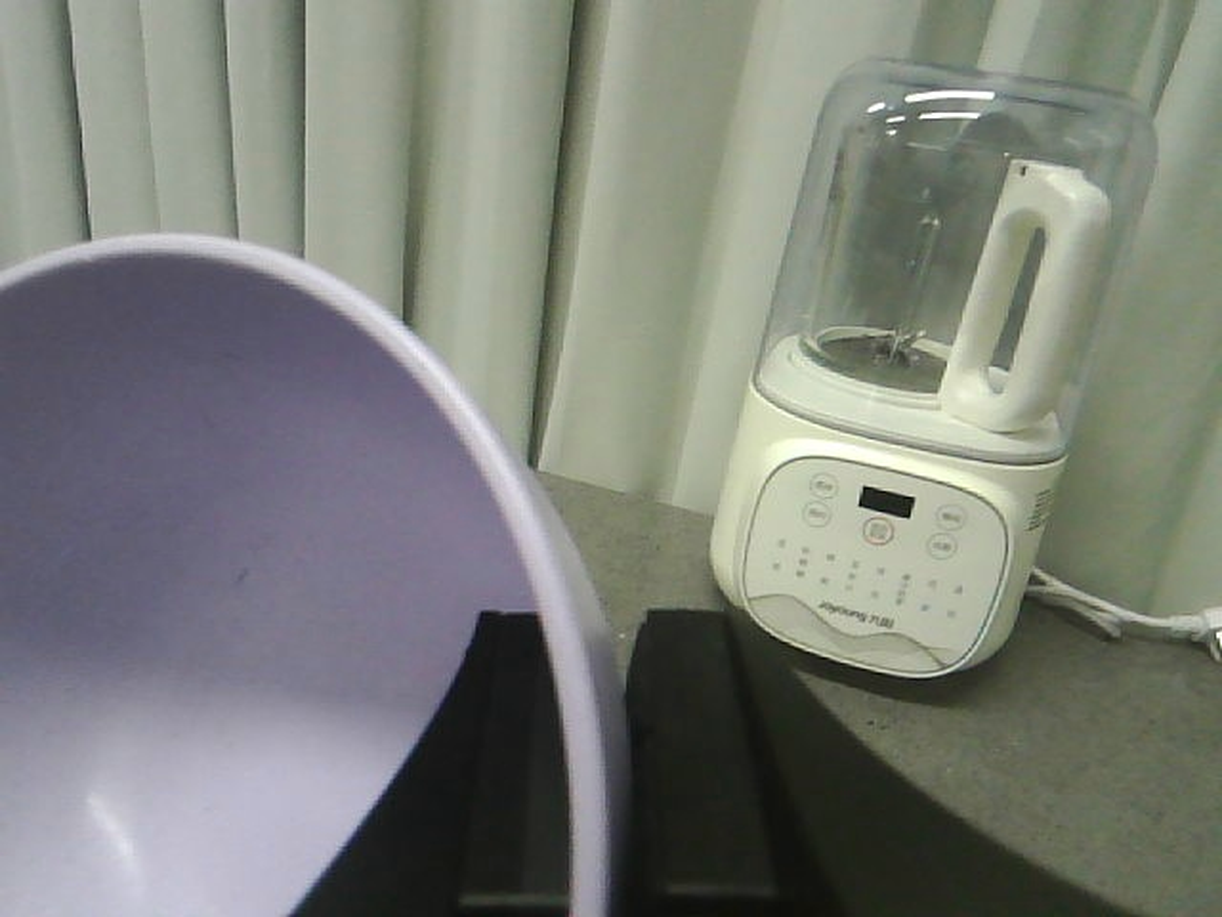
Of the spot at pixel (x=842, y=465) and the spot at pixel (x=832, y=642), the spot at pixel (x=842, y=465) is higher.
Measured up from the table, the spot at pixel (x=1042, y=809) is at 0 mm.
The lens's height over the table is 369 mm.
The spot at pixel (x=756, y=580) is 59 mm above the table.
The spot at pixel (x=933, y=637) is 54 mm above the table.
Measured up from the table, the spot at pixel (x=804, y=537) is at 98 mm.
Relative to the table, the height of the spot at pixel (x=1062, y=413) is 191 mm.
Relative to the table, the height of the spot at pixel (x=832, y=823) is 318 mm.
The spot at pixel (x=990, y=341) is 223 mm above the table.
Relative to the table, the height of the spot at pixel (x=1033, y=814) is 0 mm.
